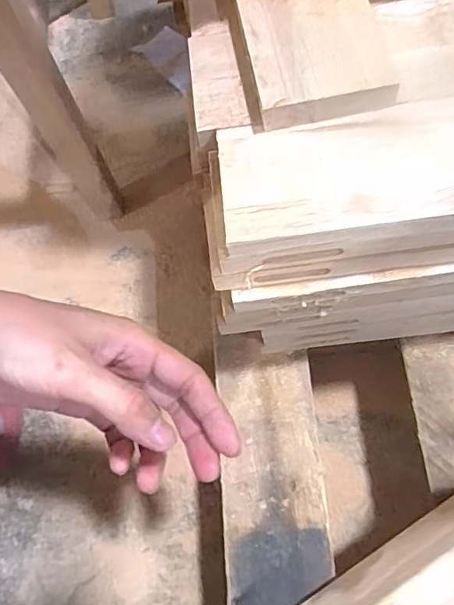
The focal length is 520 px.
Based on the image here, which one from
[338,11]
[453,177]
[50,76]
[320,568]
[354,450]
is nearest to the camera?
[453,177]

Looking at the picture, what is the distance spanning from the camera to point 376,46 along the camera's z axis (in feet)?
0.987

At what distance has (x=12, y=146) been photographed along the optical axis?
2.306 feet

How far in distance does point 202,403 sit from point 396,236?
0.467 feet

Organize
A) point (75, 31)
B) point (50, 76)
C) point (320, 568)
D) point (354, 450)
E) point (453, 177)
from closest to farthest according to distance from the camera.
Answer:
1. point (453, 177)
2. point (320, 568)
3. point (50, 76)
4. point (354, 450)
5. point (75, 31)

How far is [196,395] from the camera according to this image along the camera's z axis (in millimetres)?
290

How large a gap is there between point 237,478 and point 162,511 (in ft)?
0.453

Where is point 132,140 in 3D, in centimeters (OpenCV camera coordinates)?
(-12.8, -22.1, 69.7)

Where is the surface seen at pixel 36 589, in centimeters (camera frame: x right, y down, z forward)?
(-17.7, 26.7, 50.3)

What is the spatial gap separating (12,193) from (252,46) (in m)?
0.480

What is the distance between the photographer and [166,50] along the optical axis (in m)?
0.746

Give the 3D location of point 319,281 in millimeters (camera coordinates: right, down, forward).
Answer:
(58, -13, 321)

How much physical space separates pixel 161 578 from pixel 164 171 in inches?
17.90

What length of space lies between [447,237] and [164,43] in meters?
0.617

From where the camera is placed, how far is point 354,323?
38.6 cm

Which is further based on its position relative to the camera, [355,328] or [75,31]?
[75,31]

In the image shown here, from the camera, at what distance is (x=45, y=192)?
2.198 ft

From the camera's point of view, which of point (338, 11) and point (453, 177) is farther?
point (338, 11)

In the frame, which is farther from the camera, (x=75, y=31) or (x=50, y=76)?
(x=75, y=31)

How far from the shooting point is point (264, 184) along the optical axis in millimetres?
285

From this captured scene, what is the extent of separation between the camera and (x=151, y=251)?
620 millimetres

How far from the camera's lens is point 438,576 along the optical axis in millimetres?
294

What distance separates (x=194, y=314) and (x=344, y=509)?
0.245 m
